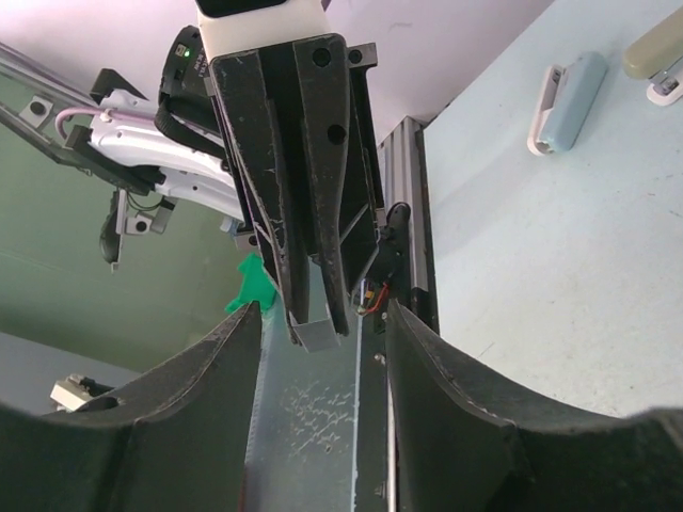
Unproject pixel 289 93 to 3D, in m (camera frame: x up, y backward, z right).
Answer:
(0.069, -0.195, -0.022)

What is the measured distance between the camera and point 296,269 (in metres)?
0.168

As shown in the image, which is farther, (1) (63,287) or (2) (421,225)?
(1) (63,287)

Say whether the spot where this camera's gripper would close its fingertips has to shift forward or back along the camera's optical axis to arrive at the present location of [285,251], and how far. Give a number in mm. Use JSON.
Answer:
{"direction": "forward", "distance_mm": 21}

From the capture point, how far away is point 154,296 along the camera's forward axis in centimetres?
176.0

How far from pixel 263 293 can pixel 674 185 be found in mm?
834

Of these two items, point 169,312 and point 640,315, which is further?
point 169,312

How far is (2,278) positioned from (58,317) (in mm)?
228

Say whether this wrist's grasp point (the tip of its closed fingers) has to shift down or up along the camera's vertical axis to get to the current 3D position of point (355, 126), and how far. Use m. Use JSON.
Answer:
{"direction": "up", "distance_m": 0.076}

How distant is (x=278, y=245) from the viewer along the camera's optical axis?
17.2cm

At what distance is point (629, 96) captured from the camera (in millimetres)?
436

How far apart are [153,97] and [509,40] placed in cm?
61.1

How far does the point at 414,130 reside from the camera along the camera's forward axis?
0.812 meters

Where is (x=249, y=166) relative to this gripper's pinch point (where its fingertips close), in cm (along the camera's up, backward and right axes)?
(5.3, -3.6, -3.1)

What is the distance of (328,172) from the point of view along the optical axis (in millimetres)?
182

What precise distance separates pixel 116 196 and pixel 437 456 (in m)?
0.892

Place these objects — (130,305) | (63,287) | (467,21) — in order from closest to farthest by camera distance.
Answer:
1. (467,21)
2. (63,287)
3. (130,305)

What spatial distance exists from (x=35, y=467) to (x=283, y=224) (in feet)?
0.471

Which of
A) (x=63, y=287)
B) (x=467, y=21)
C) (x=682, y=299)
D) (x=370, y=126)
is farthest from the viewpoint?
(x=63, y=287)

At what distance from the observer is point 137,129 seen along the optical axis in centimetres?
41.7

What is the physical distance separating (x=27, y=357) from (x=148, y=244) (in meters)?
0.606

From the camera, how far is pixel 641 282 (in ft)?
1.175

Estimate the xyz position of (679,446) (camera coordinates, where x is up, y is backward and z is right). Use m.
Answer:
(-0.013, -0.032, 0.023)

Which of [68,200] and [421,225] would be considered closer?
[421,225]

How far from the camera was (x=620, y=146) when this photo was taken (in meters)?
0.423

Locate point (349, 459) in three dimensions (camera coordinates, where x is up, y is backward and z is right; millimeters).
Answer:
(-257, -581, 10)

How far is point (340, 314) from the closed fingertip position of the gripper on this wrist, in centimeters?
1.5
